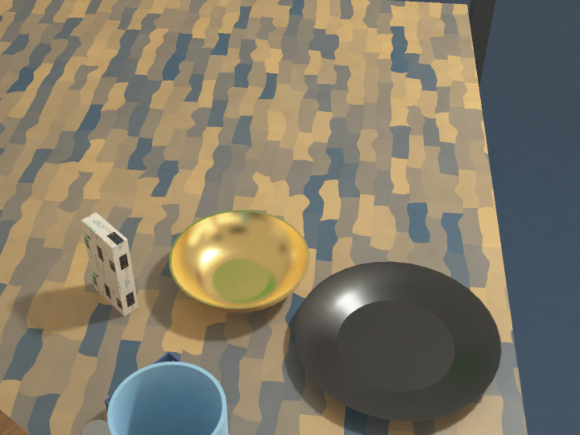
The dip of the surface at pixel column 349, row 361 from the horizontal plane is 0 degrees.
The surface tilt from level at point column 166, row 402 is 90 degrees.
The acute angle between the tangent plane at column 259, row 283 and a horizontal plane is 0 degrees.
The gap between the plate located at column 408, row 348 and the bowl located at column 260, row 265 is 0.017 meters.
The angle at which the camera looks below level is 42 degrees.
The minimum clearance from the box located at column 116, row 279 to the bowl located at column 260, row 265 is 0.046 meters.
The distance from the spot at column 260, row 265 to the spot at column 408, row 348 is 0.226 meters.
